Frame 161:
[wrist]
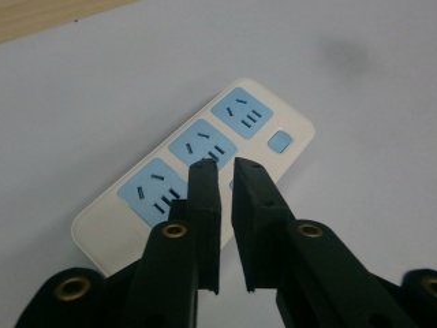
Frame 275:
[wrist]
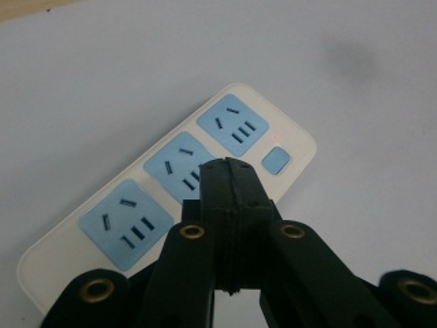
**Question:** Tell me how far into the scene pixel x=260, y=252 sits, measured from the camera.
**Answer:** Roughly 3.2 inches.

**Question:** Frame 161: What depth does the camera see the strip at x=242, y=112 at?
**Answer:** Roughly 8.2 inches from the viewpoint.

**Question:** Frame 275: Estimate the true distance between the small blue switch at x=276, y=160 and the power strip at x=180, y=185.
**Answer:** Around 2.3 inches, point to point.

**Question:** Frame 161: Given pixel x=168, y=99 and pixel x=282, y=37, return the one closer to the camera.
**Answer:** pixel x=168, y=99

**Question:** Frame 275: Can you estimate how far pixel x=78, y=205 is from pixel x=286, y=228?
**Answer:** Around 5.3 inches.

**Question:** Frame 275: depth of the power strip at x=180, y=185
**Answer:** I'd say 6.0 inches.

